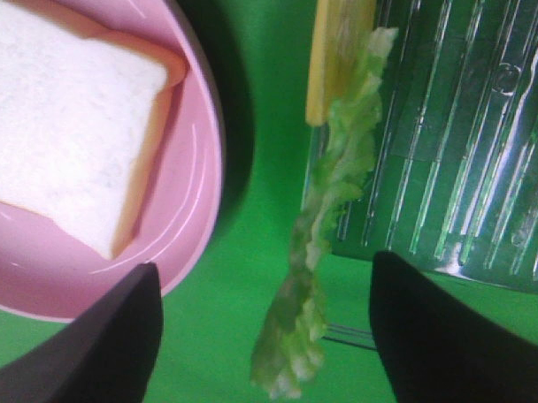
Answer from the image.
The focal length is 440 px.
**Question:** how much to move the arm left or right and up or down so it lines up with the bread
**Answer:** 7.7 cm left, 3.7 cm up

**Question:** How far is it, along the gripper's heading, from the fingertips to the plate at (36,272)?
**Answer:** ~11.6 cm

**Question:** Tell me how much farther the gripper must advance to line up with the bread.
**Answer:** ~9.0 cm

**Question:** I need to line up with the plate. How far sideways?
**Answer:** 12.2 cm left

